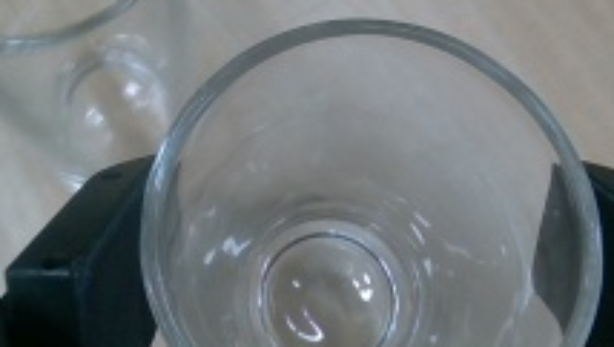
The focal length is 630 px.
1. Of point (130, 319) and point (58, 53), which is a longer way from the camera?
point (58, 53)
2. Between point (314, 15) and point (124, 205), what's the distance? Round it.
approx. 18 cm
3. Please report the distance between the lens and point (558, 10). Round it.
approx. 26 cm
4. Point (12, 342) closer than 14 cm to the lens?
yes
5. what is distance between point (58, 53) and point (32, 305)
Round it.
approx. 7 cm
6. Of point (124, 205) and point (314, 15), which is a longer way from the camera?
point (314, 15)
